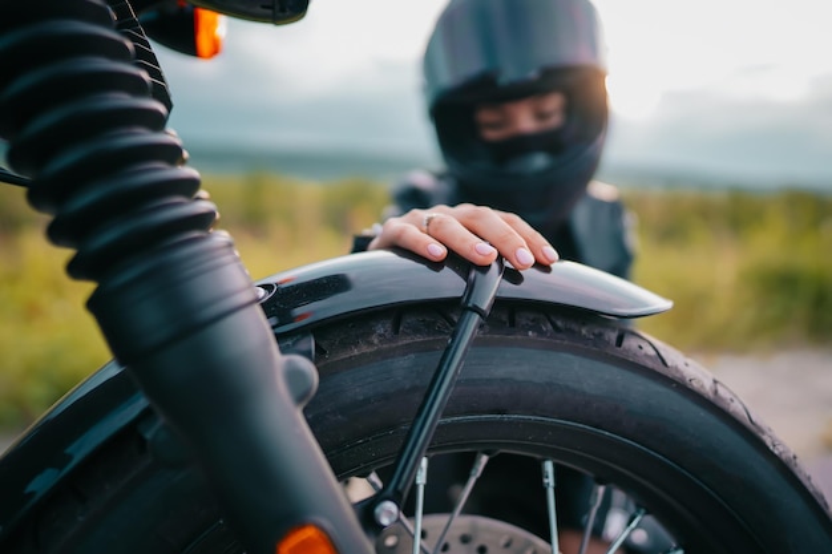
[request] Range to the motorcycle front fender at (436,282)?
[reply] Approx. 61.8 cm.
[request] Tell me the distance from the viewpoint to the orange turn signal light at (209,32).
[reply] Approx. 67.7 cm.
